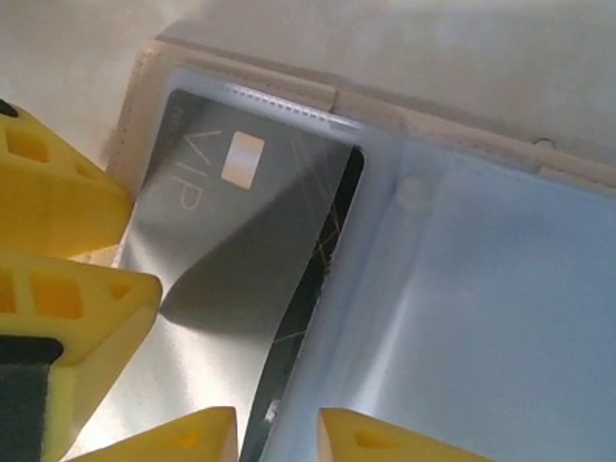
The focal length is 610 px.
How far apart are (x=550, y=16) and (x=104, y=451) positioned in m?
0.105

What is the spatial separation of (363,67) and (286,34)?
21 millimetres

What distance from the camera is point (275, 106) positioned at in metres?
0.129

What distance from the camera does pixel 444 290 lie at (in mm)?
119

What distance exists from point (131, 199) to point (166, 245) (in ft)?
0.068

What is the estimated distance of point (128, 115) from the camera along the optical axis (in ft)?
0.521

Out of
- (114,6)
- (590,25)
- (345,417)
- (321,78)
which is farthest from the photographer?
(114,6)

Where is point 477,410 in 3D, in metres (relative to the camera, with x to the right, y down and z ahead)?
(0.032, 0.034, 0.119)

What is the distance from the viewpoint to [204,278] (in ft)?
0.448

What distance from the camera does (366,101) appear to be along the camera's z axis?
0.429ft

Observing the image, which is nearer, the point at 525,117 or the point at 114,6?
the point at 525,117

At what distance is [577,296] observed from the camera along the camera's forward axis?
11.0 cm

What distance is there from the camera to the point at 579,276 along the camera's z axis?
0.109 metres

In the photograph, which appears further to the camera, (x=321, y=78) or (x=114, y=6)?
(x=114, y=6)

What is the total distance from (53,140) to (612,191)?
12.2 centimetres

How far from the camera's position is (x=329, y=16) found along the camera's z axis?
5.23 inches

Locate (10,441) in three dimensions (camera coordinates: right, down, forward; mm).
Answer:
(-53, 37, 106)

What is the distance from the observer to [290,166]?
0.126 m

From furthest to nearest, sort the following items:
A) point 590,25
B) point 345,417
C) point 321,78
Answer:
point 321,78
point 590,25
point 345,417

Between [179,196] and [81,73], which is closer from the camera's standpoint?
[179,196]

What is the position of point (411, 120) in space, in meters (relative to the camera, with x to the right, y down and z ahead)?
(0.021, -0.023, 0.127)

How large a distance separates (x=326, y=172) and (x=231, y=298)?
35mm

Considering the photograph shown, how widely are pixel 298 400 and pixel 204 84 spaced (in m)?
0.074
